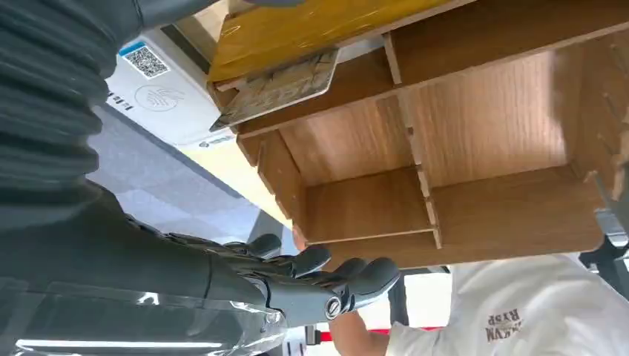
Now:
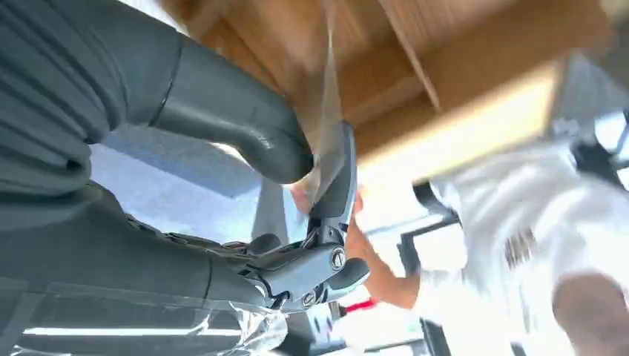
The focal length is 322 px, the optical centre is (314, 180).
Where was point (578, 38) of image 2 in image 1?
[583, 226]
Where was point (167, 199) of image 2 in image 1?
[175, 187]
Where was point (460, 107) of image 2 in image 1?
[460, 254]
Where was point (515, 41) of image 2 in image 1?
[526, 205]
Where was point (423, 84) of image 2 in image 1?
[430, 229]
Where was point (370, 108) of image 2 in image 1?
[377, 233]
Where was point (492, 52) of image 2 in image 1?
[503, 208]
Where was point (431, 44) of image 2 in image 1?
[448, 182]
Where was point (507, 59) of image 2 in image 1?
[515, 221]
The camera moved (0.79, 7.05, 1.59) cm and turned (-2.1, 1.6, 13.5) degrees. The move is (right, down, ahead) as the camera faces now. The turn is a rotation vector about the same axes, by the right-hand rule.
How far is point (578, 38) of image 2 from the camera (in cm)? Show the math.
Match in image 1: (583, 226)
Lens distortion: small
Without the rotation = (583, 226) rotated by (2.1, -1.6, -13.5) degrees = (570, 152)
Parallax in y = 152 - 38 = 114 px
Pixels from centre = 152 - 180 = -28 px
Depth = (focal length · move down - pixels from centre · move ahead) / parallax = (322 · 7.05 - (-28) · 1.59) / 114 = (2270.1 - (-44.52)) / 114 = 2314.62 / 114 = 20.3 cm
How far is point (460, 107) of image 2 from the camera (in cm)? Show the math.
Match in image 1: (460, 254)
Lens distortion: small
Without the rotation = (460, 254) rotated by (2.1, -1.6, -13.5) degrees = (460, 207)
Parallax in y = 207 - 107 = 100 px
Pixels from centre = 207 - 180 = 27 px
Depth = (focal length · move down - pixels from centre · move ahead) / parallax = (322 · 7.05 - 27 · 1.59) / 100 = (2270.1 - 42.93) / 100 = 2227.17 / 100 = 22.3 cm
